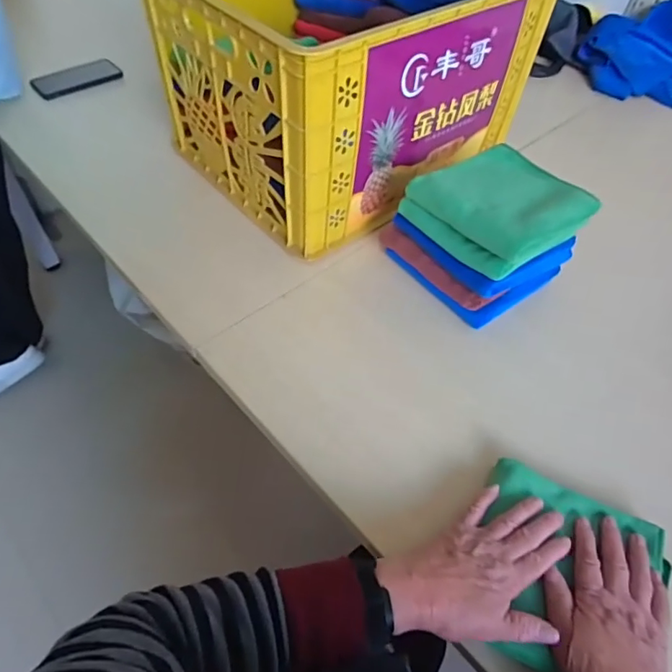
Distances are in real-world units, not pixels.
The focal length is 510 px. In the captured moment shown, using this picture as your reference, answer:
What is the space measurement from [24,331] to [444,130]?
124.3cm

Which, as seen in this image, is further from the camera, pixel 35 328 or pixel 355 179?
pixel 35 328

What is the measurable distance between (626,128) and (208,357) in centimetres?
135.4

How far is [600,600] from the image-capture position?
42.7 cm

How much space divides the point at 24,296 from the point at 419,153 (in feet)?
3.721

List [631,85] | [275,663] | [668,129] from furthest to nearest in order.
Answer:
[668,129], [631,85], [275,663]

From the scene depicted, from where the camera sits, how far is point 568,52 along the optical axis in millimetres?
1208

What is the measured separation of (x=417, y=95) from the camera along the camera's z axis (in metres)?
0.637

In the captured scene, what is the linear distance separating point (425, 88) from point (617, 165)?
100.6cm

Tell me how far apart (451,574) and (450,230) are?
1.264ft

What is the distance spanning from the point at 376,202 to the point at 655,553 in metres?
0.540

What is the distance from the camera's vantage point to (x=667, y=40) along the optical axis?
1.167 m

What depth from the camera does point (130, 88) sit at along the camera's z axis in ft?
3.460

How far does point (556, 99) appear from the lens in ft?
4.141

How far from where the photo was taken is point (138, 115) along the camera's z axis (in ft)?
3.376

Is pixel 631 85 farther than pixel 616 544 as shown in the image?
Yes

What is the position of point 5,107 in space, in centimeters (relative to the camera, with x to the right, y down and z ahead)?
(-61.0, -42.3, 93.5)

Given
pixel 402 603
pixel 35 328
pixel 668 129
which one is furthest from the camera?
pixel 35 328

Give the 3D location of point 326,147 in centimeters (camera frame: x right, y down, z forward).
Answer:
(-1.1, -22.1, 59.4)

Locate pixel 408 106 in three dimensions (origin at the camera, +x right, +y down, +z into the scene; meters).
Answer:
(0.092, -0.291, 0.641)

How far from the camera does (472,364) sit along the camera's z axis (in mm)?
623

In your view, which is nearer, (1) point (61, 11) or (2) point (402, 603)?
(2) point (402, 603)

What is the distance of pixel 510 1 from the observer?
0.652m
